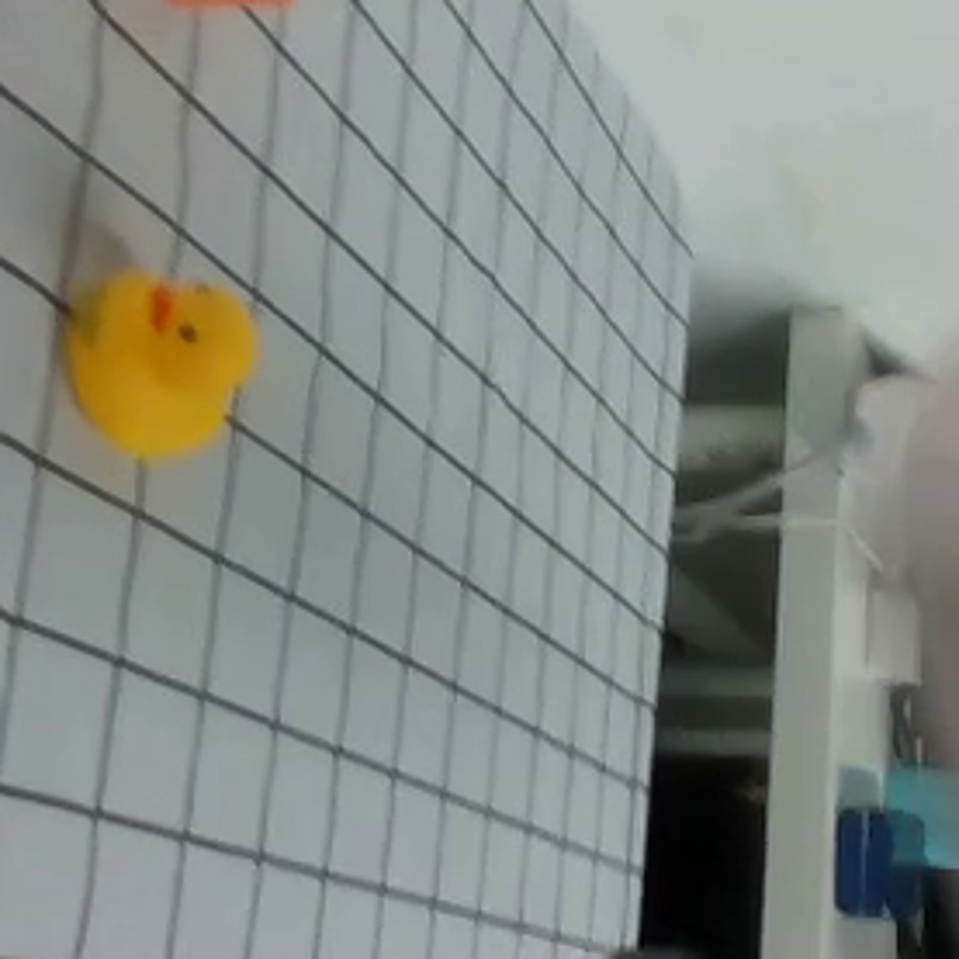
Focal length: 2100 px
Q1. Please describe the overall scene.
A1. The view is tilted and somewhat blurry, with a pale surface covered by a dark grid occupying much of the frame and a yellow toy duck resting on it. Beyond the surface's edge are a pale upright post, some cables, a dark area, and blurred blue and turquoise shapes. A plain pale area fills the upper right.

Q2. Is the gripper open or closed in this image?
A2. The state of the gripper cannot be determined, as its jaws are not clearly visible.

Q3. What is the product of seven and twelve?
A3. Eighty-four

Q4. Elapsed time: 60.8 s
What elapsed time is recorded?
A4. 60.8 s

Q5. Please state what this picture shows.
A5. The picture shows a yellow rubber duck with a red-orange beak on a pale surface marked with a grid of dark lines.

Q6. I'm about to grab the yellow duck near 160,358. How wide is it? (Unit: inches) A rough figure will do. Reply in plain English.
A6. That'd be about 2 inches.

